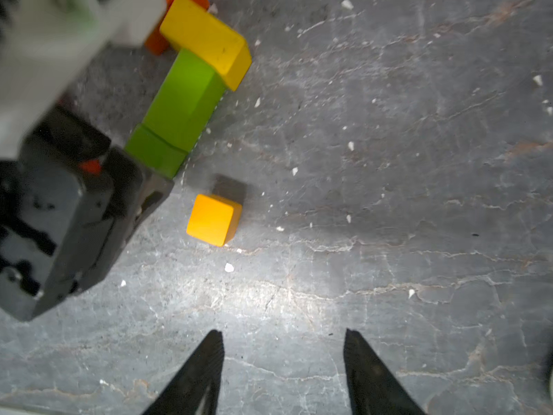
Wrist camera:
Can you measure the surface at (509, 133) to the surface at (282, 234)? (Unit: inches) Around 7.9 inches
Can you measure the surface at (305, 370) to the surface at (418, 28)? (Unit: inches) Around 11.2 inches
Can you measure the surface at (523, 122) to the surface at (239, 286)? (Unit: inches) Around 10.5 inches
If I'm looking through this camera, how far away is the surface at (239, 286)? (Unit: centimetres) Around 20.7 centimetres
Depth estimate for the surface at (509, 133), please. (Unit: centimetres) Around 17.7 centimetres
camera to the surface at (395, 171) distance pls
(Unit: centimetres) Around 18.8 centimetres
